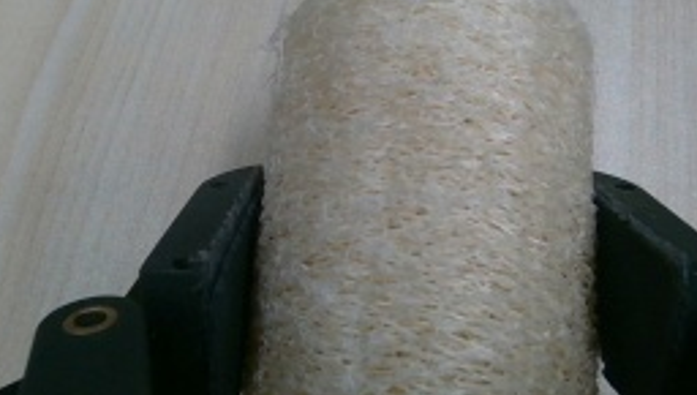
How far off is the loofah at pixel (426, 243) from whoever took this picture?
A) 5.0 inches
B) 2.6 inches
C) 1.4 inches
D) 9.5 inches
B
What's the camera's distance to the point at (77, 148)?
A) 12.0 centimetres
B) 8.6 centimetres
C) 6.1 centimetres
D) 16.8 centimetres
A
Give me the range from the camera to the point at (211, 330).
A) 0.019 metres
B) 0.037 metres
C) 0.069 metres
C
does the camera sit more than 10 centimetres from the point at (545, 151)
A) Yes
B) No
B
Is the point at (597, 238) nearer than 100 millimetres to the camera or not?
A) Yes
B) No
A
